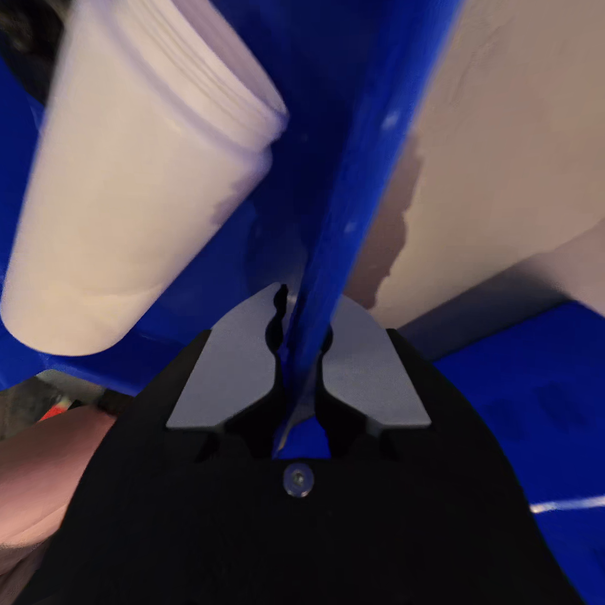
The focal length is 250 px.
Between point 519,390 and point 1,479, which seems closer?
point 519,390

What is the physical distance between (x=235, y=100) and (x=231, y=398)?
0.087 metres

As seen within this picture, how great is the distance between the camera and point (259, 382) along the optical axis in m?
0.076

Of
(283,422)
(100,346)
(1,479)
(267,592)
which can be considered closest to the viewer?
(267,592)

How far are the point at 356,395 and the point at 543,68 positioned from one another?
15.1 centimetres

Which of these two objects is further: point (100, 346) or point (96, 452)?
point (100, 346)

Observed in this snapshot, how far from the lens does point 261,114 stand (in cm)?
8.3

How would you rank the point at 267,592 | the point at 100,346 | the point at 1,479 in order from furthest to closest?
1. the point at 1,479
2. the point at 100,346
3. the point at 267,592

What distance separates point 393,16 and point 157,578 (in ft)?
0.520

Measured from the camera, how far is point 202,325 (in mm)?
223

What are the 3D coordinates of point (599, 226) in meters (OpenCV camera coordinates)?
(0.152, -0.039, 0.130)

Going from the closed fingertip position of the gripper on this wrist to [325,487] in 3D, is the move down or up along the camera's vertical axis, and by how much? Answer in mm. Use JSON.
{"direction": "down", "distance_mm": 42}

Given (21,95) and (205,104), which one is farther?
(21,95)

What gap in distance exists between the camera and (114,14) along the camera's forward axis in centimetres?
6.3

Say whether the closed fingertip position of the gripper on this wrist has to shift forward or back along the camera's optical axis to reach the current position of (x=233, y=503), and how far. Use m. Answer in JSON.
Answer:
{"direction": "back", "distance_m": 0.099}

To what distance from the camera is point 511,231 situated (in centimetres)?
13.9

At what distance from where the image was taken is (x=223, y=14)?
4.07 inches

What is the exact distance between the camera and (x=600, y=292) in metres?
0.147

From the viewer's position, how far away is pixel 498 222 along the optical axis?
5.43 inches

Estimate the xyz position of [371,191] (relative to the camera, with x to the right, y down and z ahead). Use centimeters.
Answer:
(1.5, -2.4, 5.4)

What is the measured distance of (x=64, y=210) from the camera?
0.318 ft

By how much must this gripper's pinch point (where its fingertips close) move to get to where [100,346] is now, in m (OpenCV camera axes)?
(-0.133, 0.035, 0.024)

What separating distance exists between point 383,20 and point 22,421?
74.90 inches

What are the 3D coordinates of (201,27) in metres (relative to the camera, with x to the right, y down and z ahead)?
(-0.029, -0.079, 0.073)

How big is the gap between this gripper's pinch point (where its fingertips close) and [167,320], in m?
0.147

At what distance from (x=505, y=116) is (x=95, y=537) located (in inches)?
7.56

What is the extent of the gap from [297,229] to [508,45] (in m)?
0.118
